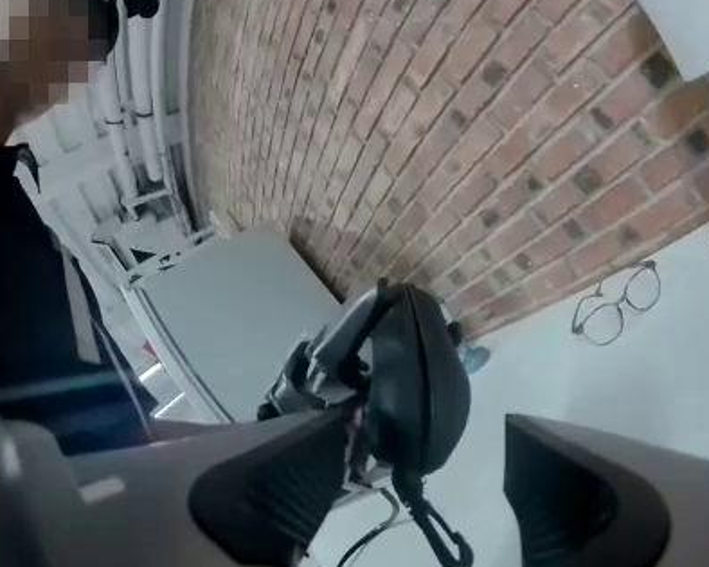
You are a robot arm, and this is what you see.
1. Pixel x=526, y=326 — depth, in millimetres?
Roughly 491 millimetres.
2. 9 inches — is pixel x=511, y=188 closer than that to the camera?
No.
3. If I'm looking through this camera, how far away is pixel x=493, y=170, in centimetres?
Roughly 42.9 centimetres.
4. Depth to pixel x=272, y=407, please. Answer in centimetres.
Roughly 24.9 centimetres.
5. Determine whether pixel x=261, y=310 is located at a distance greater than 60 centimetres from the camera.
Yes.
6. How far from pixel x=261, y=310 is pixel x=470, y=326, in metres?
Roughly 0.634 metres.
